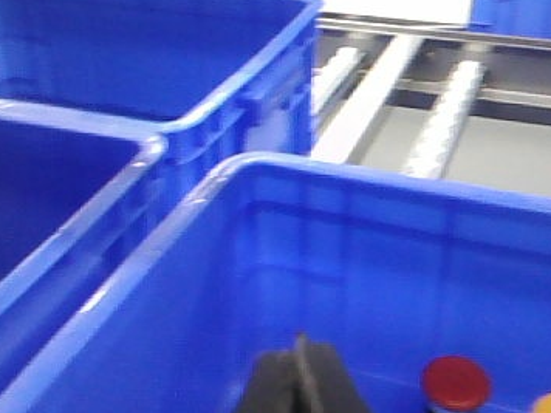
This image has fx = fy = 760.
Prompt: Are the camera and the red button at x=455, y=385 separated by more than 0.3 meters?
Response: Yes.

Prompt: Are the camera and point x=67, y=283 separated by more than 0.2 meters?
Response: Yes.

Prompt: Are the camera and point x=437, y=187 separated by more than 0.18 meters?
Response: Yes.

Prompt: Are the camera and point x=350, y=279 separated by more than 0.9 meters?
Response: No.

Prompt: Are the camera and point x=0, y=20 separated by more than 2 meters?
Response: No.

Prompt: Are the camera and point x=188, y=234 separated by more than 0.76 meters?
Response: No.

